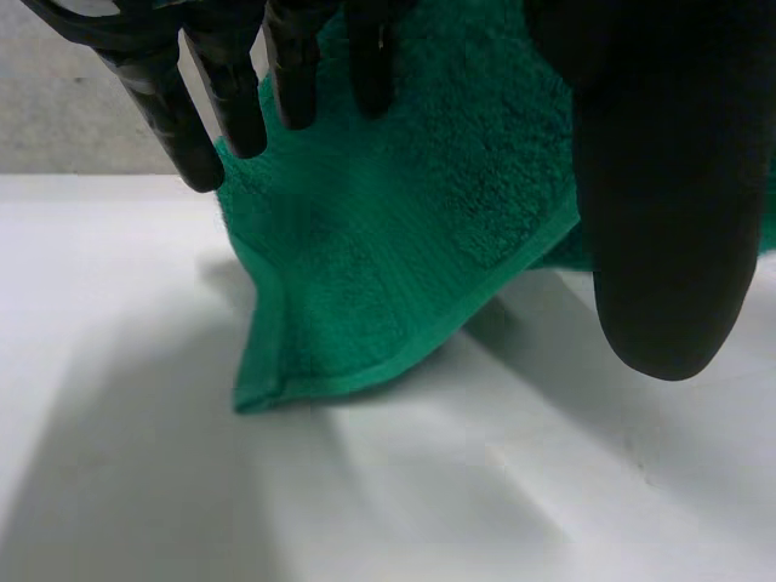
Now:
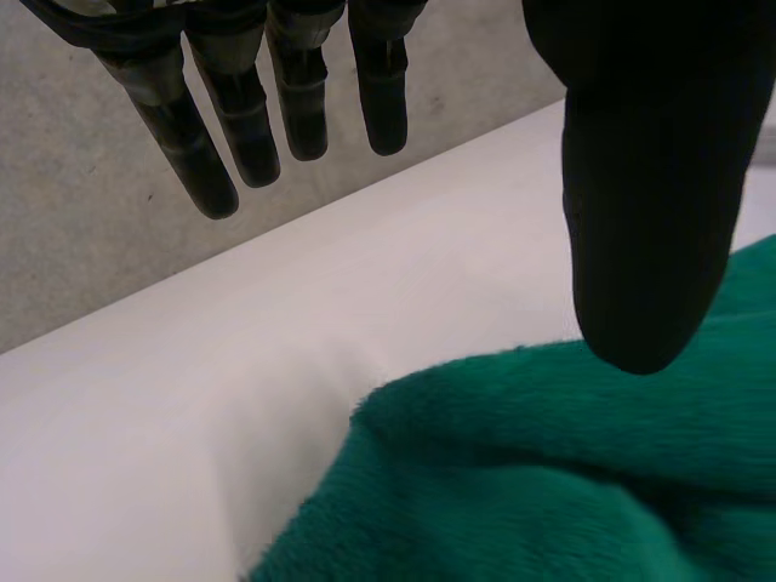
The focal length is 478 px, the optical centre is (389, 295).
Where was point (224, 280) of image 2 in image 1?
[118, 196]
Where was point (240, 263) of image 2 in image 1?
[147, 189]
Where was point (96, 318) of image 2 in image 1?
out of view
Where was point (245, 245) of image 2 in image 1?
[166, 177]
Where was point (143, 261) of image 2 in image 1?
[43, 144]
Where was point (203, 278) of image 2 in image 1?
[98, 187]
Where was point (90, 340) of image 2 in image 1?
out of view
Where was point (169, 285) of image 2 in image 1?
[58, 180]
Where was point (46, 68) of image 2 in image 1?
out of view
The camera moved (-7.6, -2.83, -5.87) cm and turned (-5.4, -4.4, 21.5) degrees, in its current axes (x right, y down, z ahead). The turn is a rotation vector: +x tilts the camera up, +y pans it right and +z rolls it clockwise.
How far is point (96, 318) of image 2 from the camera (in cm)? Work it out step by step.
Same point in image 1: out of view, so can't triangulate
Depth ≈ 56.9 cm
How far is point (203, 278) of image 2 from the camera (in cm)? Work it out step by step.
Same point in image 1: (98, 187)
Lens distortion: small
Corrected for the turn = (98, 187) rotated by (5.4, 4.4, -21.5) degrees = (115, 251)
Disparity in x = 115 - 203 = -88 px
Pixels from centre = 115 - 389 = -274 px
Depth = (focal length · move right - pixels from centre · move ahead) / disparity = (478 · (-7.6) - (-274) · (-5.87)) / (-88) = (-3632.8 - 1608.38) / (-88) = -5241.18 / (-88) = 59.6 cm
